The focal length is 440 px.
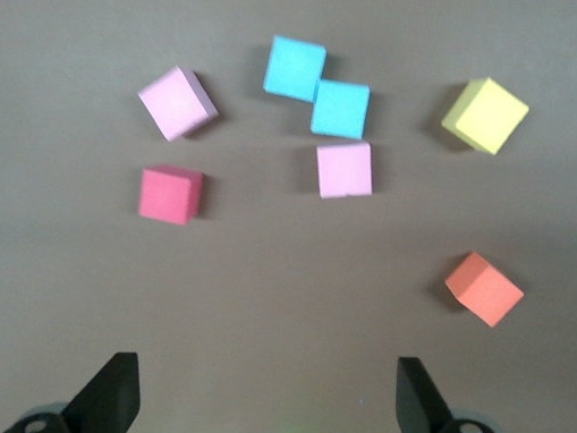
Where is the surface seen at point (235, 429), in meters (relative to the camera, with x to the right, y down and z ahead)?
(-0.084, 0.335, 0.694)

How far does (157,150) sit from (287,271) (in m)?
0.244

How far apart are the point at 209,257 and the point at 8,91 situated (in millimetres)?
348

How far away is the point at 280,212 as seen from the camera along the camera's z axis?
60.4 cm

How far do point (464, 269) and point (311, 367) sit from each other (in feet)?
0.871

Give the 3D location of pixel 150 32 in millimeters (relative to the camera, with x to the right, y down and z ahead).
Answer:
(-176, -234, 557)

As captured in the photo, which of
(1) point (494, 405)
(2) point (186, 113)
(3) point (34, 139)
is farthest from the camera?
(1) point (494, 405)

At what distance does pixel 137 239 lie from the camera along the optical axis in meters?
0.627

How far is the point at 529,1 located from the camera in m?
0.520

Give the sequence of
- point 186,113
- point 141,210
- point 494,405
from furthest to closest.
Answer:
point 494,405 → point 141,210 → point 186,113

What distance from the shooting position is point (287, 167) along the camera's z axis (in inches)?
23.17

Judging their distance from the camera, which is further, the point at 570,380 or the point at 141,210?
the point at 570,380

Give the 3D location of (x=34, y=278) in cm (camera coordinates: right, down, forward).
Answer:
(-37.5, 9.1, 65.1)

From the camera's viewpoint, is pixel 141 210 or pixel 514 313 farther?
pixel 514 313

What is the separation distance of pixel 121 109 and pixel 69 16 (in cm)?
13.0

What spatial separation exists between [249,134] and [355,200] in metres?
0.166

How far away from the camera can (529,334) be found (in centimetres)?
62.3

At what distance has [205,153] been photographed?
1.939 feet

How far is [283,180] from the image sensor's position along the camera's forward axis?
59.3 cm

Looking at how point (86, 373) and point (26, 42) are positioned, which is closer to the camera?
point (26, 42)

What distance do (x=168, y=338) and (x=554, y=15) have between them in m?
0.675

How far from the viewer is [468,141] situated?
1.785 feet

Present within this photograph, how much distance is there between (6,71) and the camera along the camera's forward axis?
1.903 feet
